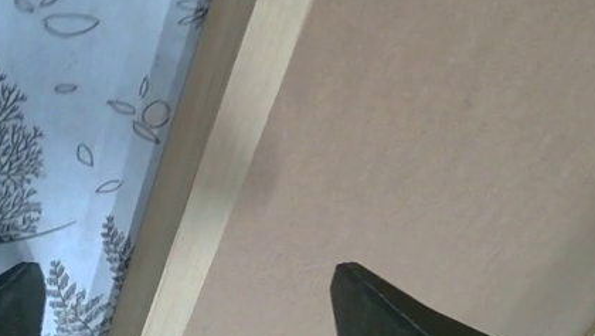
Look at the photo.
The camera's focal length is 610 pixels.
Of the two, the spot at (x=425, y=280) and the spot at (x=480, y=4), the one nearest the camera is the spot at (x=480, y=4).
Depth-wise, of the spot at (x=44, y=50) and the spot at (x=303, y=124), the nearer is the spot at (x=44, y=50).
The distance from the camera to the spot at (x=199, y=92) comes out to 14 centimeters.
